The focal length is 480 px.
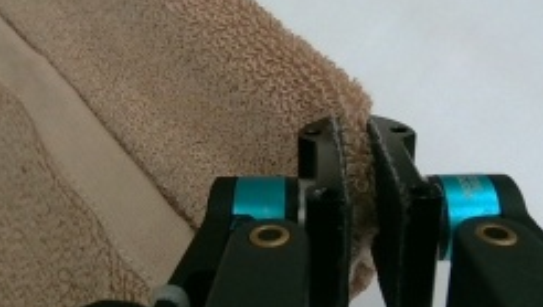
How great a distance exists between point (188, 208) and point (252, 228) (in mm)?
94

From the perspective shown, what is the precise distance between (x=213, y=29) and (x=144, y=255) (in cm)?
8.0

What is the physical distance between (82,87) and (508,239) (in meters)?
0.16

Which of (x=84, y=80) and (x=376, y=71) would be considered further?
(x=376, y=71)

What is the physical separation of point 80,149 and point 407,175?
0.455 ft

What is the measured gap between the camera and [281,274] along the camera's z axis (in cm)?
6.4

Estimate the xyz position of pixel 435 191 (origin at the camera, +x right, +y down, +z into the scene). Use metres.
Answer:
(0.027, 0.006, 0.078)

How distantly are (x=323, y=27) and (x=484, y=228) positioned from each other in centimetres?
19.4

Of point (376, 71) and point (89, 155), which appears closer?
point (89, 155)

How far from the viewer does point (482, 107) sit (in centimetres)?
22.5

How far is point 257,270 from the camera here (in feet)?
0.21

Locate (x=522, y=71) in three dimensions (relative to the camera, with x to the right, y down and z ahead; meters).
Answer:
(0.127, -0.041, 0.233)

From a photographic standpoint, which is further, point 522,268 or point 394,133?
point 394,133

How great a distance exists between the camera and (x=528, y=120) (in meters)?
0.22

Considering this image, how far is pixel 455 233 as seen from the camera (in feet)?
0.23

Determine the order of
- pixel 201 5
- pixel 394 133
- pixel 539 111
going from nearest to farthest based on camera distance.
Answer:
1. pixel 394 133
2. pixel 201 5
3. pixel 539 111

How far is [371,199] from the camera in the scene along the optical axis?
105mm

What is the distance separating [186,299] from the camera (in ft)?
0.22

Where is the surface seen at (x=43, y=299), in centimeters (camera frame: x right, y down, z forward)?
(-8.0, 5.1, 17.4)

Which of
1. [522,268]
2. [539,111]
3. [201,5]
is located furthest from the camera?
[539,111]

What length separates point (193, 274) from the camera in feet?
0.23

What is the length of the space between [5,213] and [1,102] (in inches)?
1.88

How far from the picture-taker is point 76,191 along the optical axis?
18.1cm
